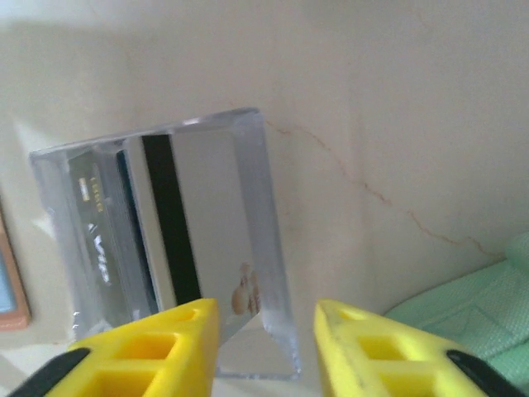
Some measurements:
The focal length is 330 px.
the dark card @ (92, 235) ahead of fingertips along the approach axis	6.3 cm
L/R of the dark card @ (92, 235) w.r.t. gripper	Left
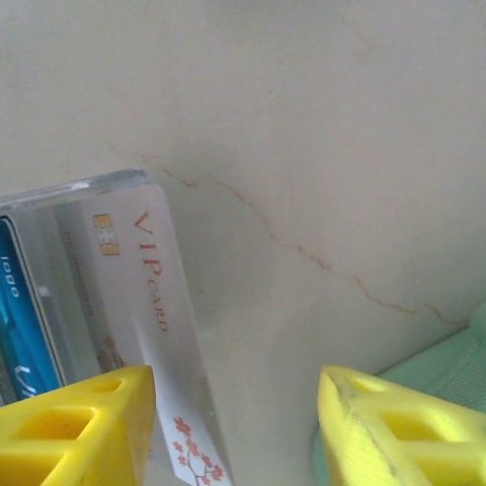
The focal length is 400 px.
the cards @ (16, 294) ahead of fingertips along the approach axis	1.9 cm
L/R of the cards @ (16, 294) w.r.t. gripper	Left
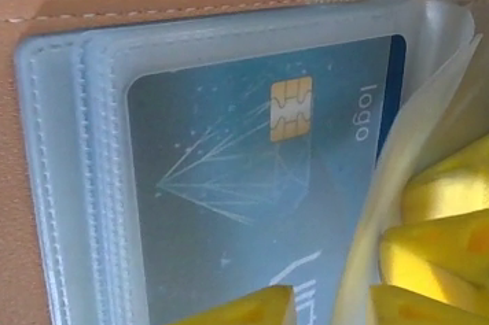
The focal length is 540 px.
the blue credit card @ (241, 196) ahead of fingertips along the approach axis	1.1 cm
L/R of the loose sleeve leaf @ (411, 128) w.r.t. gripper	Right
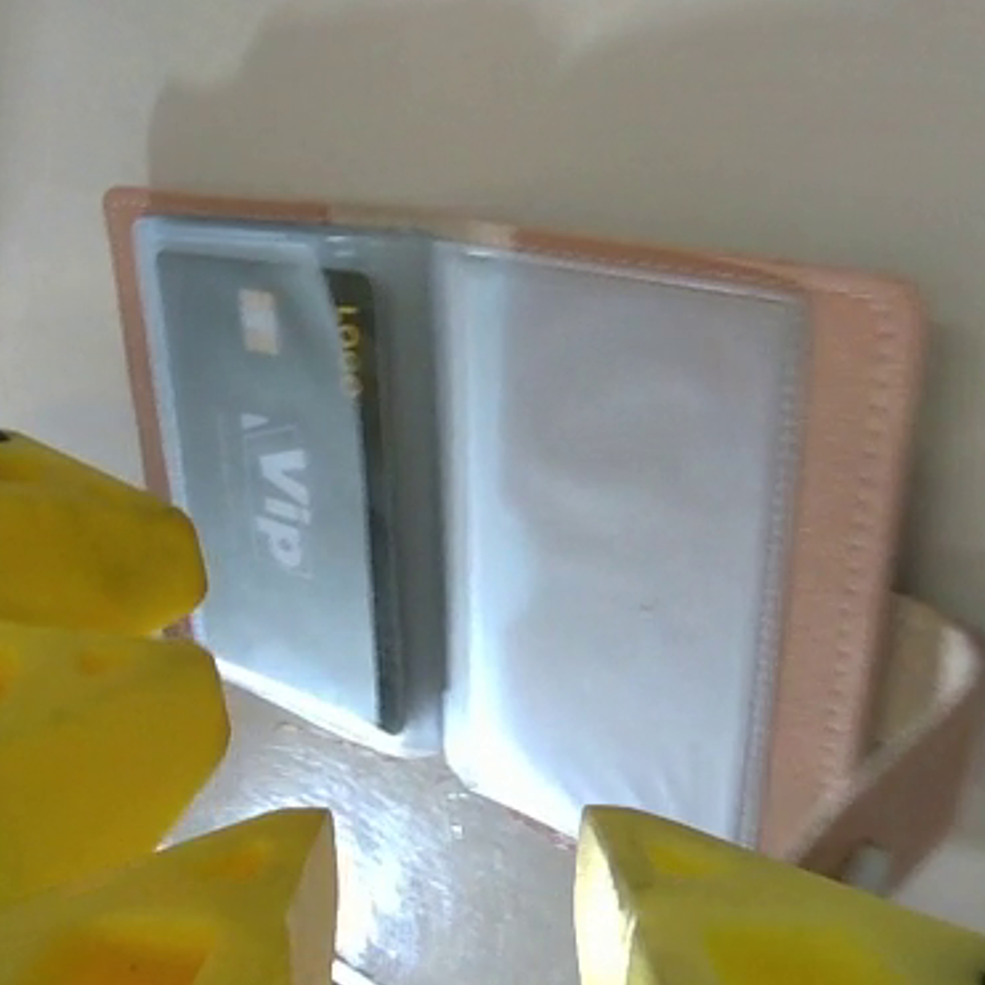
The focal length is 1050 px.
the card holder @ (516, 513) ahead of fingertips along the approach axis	7.3 cm
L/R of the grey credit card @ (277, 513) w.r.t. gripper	Left
